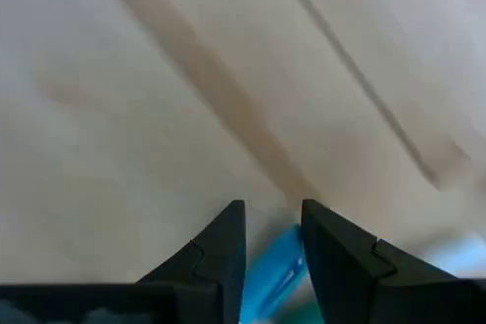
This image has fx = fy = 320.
<question>I need the distance from the fingertips to the blue marker at <271, 272>.</question>
<answer>0.021 metres</answer>
